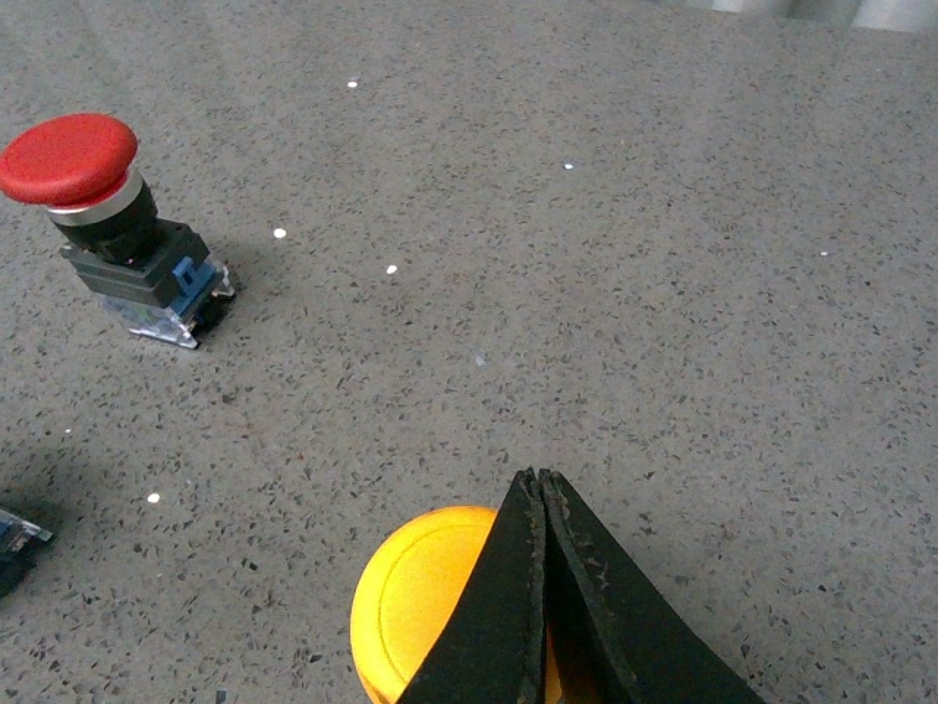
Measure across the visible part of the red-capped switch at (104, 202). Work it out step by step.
Actual span ≈ 8.3 cm
Endpoints: (35, 126), (213, 322)
Apparent span = √((213 - 35)² + (322 - 126)²) = 265 px
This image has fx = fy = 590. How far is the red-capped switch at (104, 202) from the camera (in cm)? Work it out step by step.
Distance from the camera = focal length × actual span / apparent span = 590 × 8.3 / 265 = 18.5 cm
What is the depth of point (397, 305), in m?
0.226
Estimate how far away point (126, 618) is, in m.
0.167
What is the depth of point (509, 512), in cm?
8.5
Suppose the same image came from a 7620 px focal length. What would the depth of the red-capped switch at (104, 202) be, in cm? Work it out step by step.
Distance from the camera = focal length × actual span / apparent span = 7620 × 8.3 / 265 = 238.7 cm
